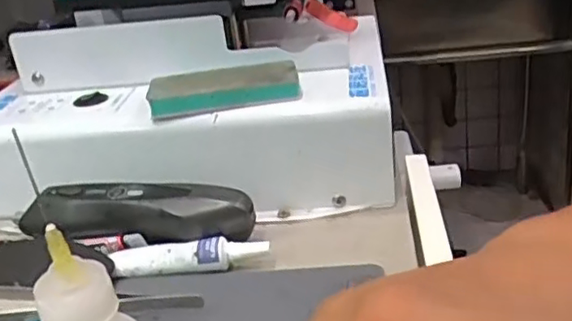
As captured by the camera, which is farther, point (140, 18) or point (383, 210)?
point (140, 18)

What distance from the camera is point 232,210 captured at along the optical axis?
0.361 metres

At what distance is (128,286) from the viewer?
1.146ft

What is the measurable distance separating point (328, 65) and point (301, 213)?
0.104 meters

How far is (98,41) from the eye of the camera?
1.502ft

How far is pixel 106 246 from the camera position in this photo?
37.6 cm

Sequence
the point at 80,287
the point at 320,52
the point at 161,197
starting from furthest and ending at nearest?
the point at 320,52 → the point at 161,197 → the point at 80,287

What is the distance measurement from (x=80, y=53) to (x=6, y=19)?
720mm

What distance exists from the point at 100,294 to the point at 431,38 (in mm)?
1494

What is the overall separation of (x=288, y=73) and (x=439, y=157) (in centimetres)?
180.3

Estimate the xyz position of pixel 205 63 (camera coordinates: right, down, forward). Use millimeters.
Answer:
(-57, -69, 456)

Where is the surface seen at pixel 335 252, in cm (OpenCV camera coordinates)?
(2.9, 5.3, 36.5)

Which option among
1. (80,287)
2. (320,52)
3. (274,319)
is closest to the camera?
(80,287)

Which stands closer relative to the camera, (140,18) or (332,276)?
(332,276)

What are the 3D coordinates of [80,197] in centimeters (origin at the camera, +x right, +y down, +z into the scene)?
(-12.2, 2.2, 38.4)

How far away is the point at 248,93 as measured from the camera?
1.258 ft

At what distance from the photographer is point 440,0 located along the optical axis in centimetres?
138.9

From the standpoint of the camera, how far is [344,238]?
375 mm

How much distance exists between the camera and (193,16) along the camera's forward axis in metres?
0.446

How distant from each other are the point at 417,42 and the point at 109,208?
1.333 metres

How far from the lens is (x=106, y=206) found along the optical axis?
0.377 m

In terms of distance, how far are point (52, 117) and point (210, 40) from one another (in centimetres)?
11.6

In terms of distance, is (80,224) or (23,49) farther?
(23,49)
